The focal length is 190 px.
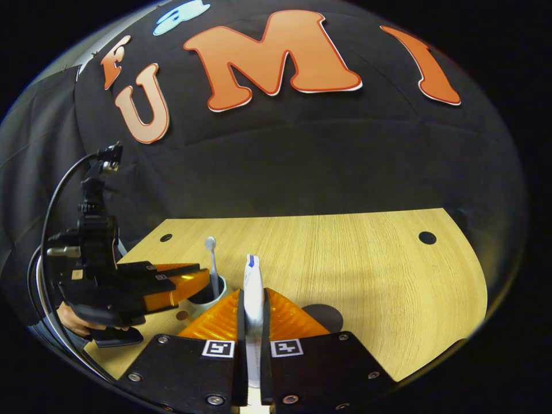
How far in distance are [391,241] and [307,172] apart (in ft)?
0.920

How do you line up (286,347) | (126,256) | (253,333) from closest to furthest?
(286,347) < (253,333) < (126,256)

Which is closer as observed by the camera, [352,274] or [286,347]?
[286,347]

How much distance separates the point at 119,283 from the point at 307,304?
0.277 metres

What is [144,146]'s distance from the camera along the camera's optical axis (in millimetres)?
478

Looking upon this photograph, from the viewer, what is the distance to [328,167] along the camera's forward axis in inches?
16.61

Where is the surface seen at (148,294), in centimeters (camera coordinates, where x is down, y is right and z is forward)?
(10.0, -12.4, 13.2)

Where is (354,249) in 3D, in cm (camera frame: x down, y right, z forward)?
(10.3, 17.5, 36.9)

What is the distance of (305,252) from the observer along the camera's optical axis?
15.44 inches

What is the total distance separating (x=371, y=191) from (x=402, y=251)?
0.619 feet

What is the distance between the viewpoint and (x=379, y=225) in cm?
42.2

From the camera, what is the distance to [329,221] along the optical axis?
0.488 metres

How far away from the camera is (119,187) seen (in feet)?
1.665

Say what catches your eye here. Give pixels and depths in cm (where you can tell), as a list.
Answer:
- pale cup [219,294]
- desk [369,269]: 30.8 cm
- white toothpaste [253,299]: 10.8 cm

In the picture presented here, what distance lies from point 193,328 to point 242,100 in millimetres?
446

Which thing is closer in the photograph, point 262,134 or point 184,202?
point 262,134

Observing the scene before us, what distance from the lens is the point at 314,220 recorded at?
50.3cm

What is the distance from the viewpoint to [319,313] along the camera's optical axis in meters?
0.248
